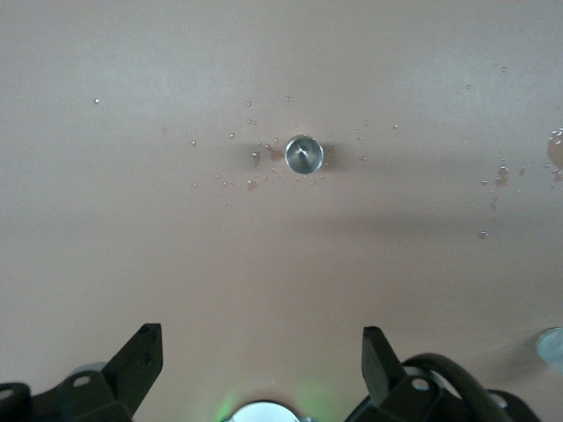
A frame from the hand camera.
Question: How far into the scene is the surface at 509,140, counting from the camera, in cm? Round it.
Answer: ~54 cm

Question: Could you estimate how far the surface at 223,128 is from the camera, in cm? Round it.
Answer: ~54 cm

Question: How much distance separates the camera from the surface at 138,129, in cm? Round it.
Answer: ~54 cm

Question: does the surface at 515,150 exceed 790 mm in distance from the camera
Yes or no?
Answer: No

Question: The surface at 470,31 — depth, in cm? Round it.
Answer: ~50 cm

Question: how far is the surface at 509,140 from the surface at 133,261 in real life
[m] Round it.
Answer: ~0.66 m

